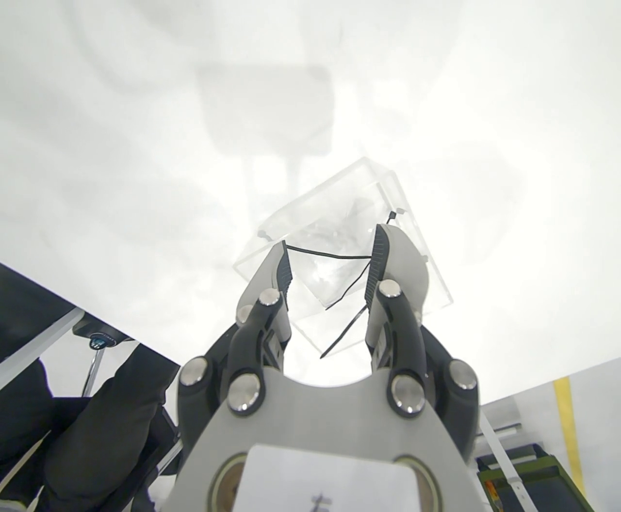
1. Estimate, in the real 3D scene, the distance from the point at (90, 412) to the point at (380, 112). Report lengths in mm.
I'd say 868 millimetres.
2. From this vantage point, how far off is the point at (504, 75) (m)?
That's 0.112 metres.
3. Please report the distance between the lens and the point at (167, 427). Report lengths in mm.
Maybe 700 millimetres.
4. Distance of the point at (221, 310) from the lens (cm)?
Roughly 18.3 centimetres.
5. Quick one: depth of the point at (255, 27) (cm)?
The camera is 10.1 centimetres from the point at (255, 27).
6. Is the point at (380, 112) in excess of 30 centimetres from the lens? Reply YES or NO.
NO.
